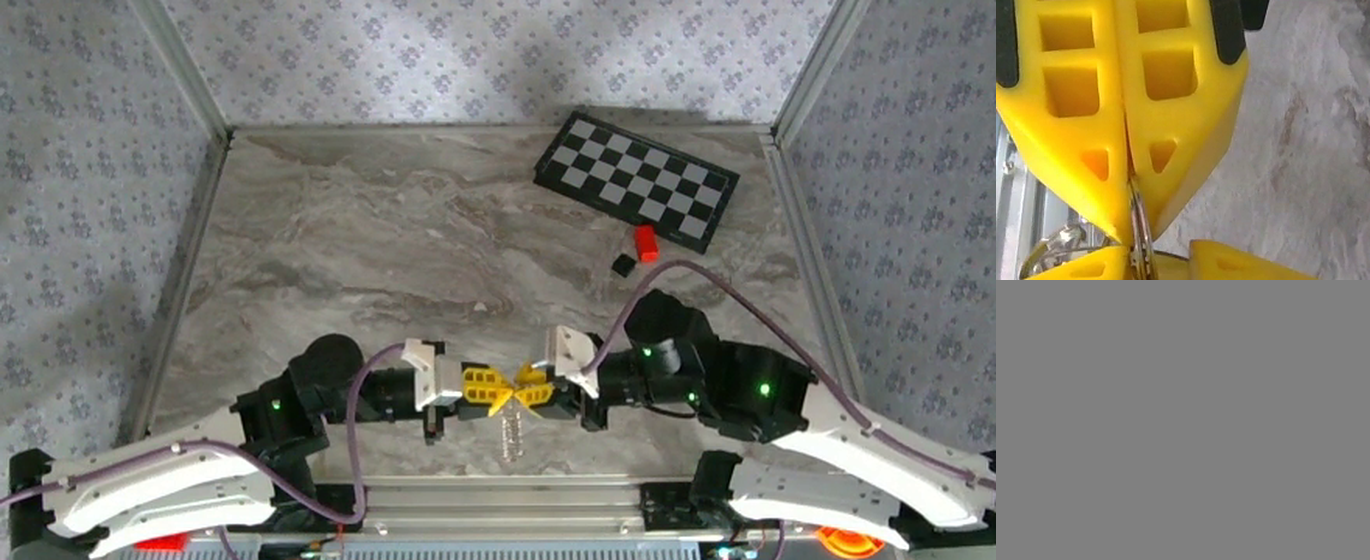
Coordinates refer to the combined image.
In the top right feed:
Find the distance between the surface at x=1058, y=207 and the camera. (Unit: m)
Roughly 0.412 meters from the viewpoint.
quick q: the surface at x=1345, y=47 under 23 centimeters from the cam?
No.
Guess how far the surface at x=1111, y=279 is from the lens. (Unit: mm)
The surface at x=1111, y=279 sits about 78 millimeters away.
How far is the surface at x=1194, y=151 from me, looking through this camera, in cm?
Its depth is about 8.9 centimeters.
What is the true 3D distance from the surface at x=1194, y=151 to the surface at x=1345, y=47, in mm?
That's roughly 516 millimeters.
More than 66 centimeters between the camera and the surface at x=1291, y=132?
No.
